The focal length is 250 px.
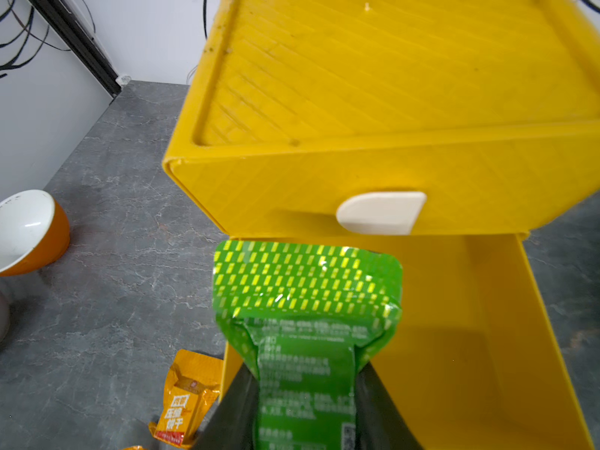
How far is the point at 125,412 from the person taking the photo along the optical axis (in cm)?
27.3

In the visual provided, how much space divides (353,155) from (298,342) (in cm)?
6.6

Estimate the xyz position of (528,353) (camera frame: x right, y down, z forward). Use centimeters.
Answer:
(13.5, 7.1, 14.6)

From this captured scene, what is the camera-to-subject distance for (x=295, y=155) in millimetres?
99

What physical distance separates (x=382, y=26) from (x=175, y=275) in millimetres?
331

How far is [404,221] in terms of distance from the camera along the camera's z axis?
12.2 centimetres

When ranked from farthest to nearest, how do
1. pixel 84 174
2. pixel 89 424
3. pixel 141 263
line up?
pixel 84 174
pixel 141 263
pixel 89 424

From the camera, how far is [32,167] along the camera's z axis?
482mm

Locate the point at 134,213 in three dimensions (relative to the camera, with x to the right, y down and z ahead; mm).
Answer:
(-253, -17, 390)

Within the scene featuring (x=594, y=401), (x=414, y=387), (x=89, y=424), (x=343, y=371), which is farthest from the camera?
(x=89, y=424)

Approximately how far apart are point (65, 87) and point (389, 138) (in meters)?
0.692

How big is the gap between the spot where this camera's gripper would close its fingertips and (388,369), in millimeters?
122

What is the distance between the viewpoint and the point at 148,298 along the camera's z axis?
32.6 cm

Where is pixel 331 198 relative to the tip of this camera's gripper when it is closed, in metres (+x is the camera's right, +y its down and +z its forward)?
(0.013, -0.063, 0.029)

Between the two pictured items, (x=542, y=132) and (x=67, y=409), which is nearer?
(x=542, y=132)

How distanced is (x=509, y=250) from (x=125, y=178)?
51.1cm

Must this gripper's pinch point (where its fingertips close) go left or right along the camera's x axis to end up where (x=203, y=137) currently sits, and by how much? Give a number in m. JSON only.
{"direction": "left", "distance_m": 0.045}

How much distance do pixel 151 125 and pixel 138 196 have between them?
15.4cm

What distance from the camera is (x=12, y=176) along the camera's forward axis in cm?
46.0

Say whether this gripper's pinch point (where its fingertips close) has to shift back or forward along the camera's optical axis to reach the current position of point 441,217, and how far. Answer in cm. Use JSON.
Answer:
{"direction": "forward", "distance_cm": 3.9}

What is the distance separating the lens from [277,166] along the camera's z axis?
10.6cm

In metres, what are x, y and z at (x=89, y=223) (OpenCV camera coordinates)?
(-0.326, -0.002, 0.395)

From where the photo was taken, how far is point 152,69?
540mm

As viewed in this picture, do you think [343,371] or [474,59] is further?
[474,59]

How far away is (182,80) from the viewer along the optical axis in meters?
0.535

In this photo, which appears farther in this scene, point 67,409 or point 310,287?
point 67,409

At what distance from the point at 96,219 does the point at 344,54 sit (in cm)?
43.9
